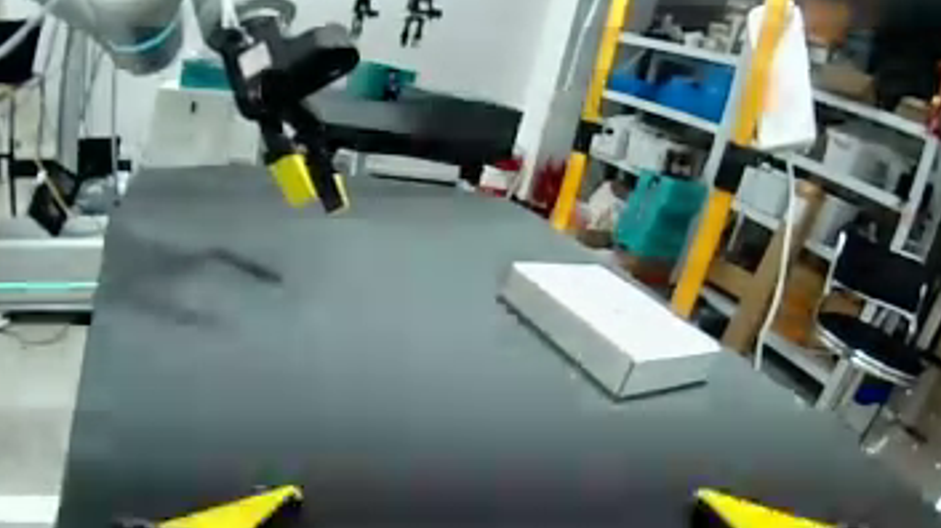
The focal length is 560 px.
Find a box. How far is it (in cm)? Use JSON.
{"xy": [611, 326], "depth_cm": 52.8}
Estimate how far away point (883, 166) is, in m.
2.379
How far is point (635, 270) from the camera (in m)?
2.996
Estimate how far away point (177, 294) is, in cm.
45.3
